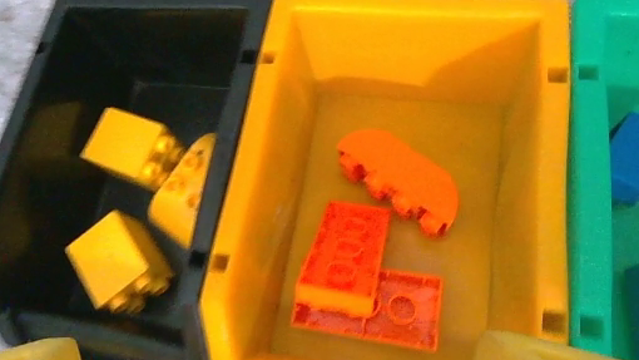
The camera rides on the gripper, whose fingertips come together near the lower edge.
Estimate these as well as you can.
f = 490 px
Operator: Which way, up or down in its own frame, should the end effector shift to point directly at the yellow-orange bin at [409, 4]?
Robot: Up
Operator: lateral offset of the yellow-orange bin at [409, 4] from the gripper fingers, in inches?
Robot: Right: 2.2 in
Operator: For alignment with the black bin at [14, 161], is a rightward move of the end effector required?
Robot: No
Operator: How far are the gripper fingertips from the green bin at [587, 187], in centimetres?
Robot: 12.8 cm
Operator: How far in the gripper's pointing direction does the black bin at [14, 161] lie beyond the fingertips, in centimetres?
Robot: 14.3 cm
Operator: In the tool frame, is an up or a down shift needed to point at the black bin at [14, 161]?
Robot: Down
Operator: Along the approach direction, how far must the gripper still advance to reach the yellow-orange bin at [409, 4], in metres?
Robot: 0.144 m
